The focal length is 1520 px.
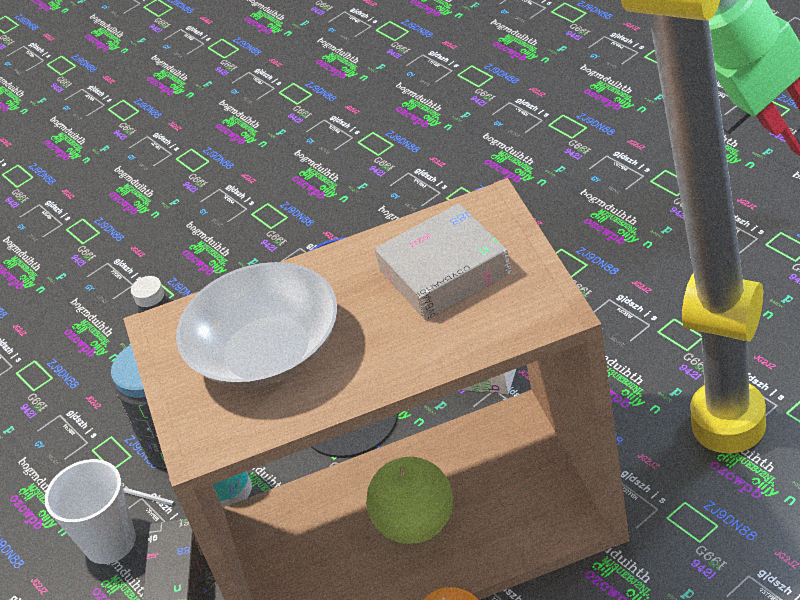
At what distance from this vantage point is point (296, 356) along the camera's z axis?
1.204m

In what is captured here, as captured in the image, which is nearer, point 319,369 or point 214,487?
point 319,369

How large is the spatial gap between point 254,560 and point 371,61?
78.4 cm

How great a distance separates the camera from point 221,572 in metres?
1.217

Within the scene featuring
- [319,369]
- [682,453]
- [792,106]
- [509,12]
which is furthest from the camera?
[509,12]

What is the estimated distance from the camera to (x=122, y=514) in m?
1.431

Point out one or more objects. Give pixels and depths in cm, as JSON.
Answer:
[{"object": "bowl", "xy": [257, 324], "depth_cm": 123.8}]

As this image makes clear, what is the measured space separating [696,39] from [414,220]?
1.107ft

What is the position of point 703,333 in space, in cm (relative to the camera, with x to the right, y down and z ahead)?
(26.7, 3.0, 134.0)

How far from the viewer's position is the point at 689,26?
1032 millimetres

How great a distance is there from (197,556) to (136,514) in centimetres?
11.5

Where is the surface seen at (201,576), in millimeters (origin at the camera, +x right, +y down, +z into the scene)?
(-185, 257, 1415)

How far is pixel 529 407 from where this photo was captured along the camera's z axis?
4.871 feet

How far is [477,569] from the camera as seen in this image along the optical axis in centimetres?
136.2

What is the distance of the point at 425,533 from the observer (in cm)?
135.9

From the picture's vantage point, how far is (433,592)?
130.9 centimetres

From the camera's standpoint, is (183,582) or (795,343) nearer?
(183,582)

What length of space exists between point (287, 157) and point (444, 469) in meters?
0.556
